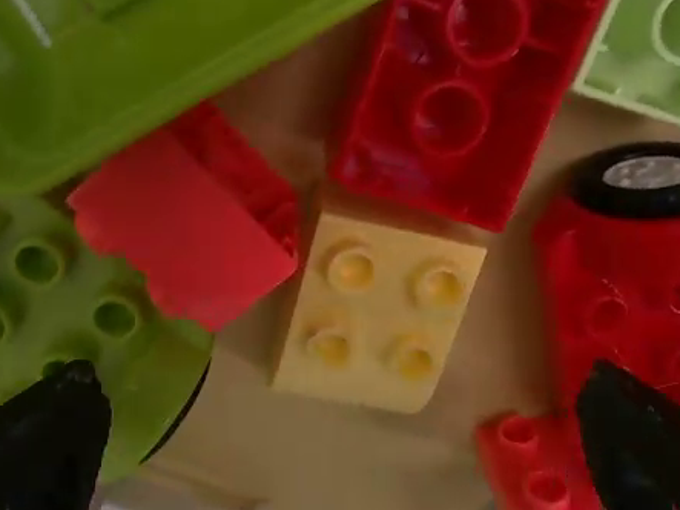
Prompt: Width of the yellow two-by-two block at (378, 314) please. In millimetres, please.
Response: 33 mm

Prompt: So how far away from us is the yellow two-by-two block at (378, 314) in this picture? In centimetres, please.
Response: 11.8 cm

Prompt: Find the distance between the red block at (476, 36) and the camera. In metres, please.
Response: 0.098 m

